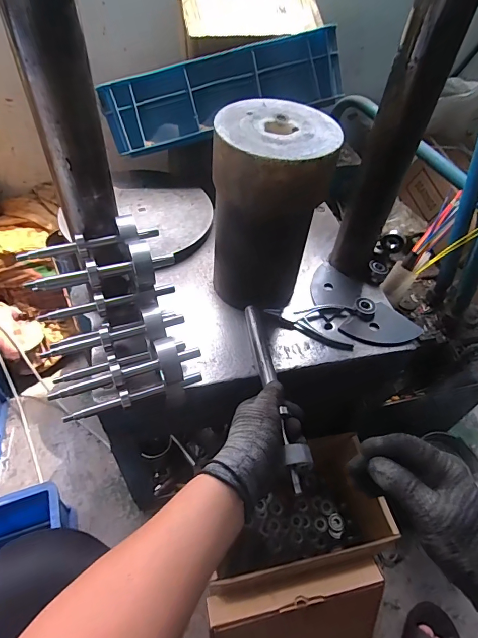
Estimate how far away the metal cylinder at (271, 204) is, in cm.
54.9
